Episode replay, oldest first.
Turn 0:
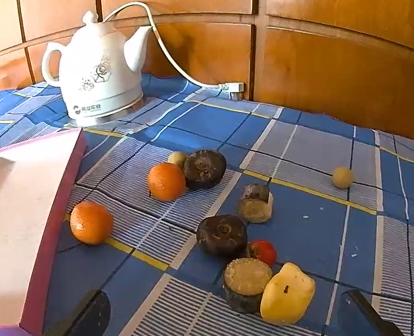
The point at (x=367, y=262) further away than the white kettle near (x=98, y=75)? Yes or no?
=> no
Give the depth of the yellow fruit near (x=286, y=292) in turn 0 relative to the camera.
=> 15.0 cm
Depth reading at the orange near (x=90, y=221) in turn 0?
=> 21.7 cm
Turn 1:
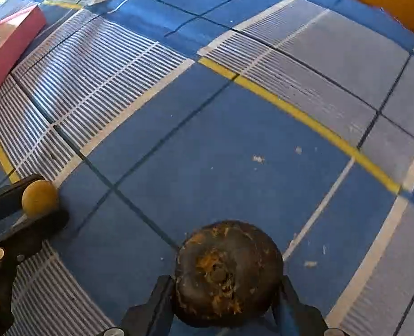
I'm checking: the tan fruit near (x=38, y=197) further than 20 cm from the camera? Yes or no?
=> no
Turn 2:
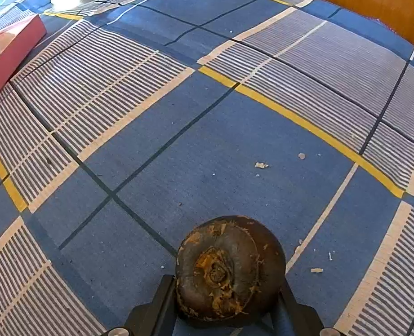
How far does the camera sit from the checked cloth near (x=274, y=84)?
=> 18.5 cm
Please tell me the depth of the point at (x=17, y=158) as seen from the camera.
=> 16.4 cm
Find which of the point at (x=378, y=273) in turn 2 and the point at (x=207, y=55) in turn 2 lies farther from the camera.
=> the point at (x=207, y=55) in turn 2
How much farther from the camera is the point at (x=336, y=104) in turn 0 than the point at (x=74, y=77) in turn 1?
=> 25.5 cm
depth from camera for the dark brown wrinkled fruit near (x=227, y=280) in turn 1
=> 9.7 cm
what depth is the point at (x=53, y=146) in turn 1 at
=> 16.9 cm
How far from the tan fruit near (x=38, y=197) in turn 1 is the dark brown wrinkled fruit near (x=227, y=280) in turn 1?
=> 11.5 cm
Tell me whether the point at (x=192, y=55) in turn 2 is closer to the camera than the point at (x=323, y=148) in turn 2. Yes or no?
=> no
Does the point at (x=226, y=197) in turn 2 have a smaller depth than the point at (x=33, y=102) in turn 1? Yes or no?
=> yes
